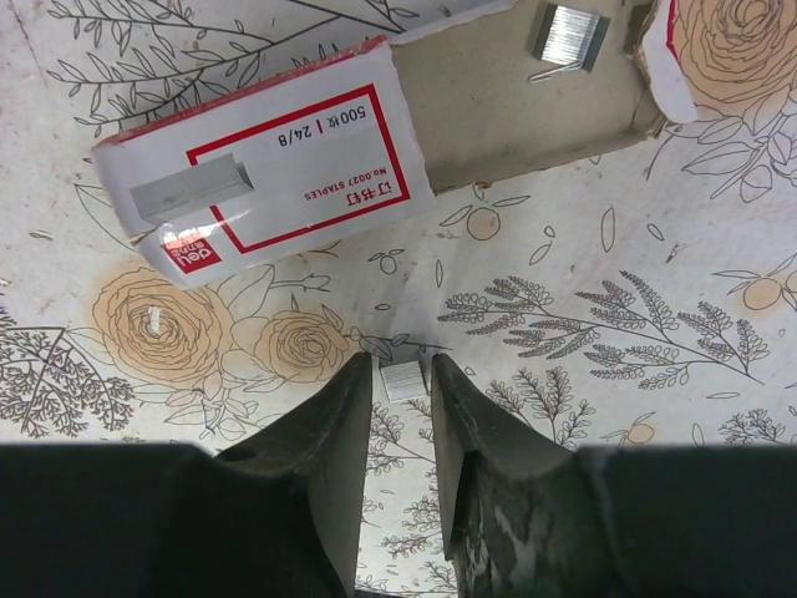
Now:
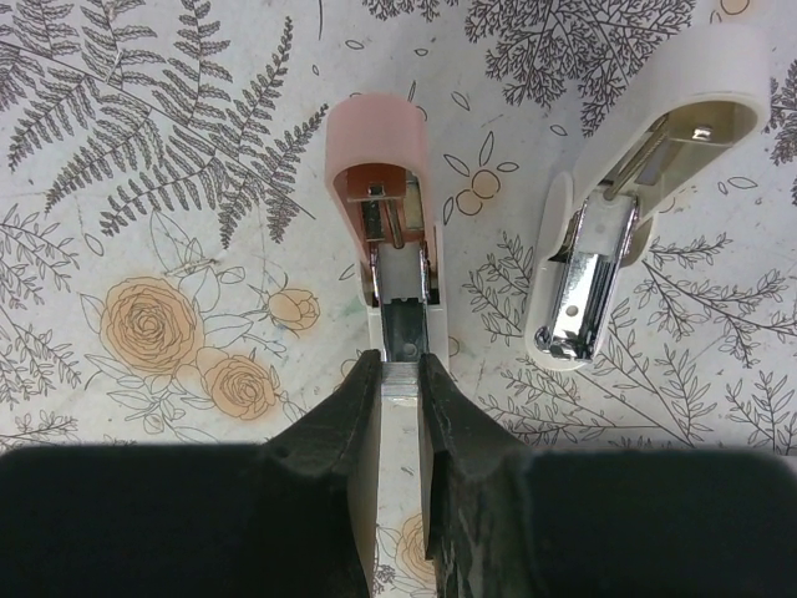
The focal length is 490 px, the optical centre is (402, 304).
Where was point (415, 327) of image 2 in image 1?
moved
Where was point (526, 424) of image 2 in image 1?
[143, 93]
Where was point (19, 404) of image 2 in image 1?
out of view
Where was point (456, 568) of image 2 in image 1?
on the gripper
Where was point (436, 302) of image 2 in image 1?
moved
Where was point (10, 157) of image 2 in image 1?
out of view
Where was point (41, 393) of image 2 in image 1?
out of view
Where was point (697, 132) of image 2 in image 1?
out of view
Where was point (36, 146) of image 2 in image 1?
out of view
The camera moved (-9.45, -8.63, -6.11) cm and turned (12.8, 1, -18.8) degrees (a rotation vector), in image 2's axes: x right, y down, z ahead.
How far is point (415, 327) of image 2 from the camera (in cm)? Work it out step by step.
Match in image 1: it moved, so can't triangulate
Estimated depth ~ 15.0 cm
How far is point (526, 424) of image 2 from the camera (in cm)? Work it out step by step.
Match in image 1: (143, 93)
Lens distortion: small
Corrected for the turn = (143, 93) rotated by (-12.8, -1, 18.8) degrees = (213, 144)
Parallax in x = 213 - 526 = -313 px
Pixels from centre = 213 - 402 = -189 px
Depth = (focal length * move right - pixels from centre * move ahead) / parallax = (490 * (-9.45) - (-189) * (-6.11)) / (-313) = (-4630.5 - 1154.79) / (-313) = -5785.29 / (-313) = 18.5 cm
